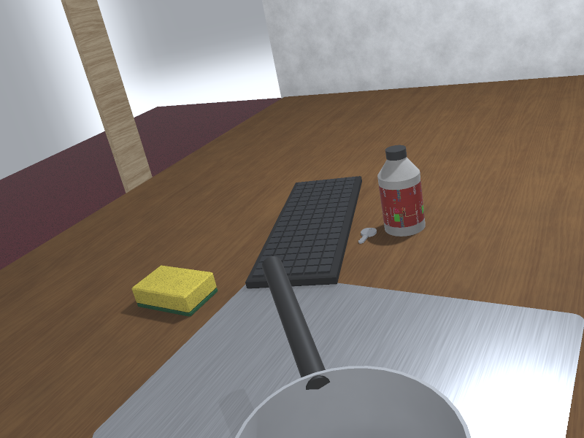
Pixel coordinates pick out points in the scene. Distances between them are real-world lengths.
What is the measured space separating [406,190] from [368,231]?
0.098m

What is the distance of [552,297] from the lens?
656 millimetres

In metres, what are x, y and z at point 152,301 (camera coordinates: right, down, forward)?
(-0.195, 0.116, 0.792)

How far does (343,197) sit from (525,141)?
401mm

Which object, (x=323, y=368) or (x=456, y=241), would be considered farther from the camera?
(x=456, y=241)

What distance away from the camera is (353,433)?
0.496 metres

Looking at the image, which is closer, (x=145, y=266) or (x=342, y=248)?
(x=342, y=248)

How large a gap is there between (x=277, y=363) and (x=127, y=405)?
6.74 inches

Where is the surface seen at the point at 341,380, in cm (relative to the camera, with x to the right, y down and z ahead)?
(4.1, 13.5, 47.3)

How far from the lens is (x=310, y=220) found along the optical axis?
36.89 inches

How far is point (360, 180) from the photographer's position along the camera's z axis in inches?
41.91

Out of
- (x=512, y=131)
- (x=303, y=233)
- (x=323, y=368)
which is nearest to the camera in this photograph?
(x=323, y=368)

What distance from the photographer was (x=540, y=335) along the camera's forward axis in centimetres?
60.1

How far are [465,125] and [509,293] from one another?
674 millimetres

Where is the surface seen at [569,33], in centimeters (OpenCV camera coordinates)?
(69.4, -46.6, 142.3)

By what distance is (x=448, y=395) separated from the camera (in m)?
0.549

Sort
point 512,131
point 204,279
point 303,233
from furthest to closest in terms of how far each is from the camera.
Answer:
point 512,131
point 303,233
point 204,279

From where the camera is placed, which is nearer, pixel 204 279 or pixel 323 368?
pixel 323 368

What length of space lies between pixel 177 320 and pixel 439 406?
0.428 meters

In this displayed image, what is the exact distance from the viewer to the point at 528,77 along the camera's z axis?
59.55 inches

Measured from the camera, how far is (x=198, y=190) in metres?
1.212

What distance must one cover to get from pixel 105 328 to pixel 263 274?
8.99 inches

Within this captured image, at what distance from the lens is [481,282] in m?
0.709
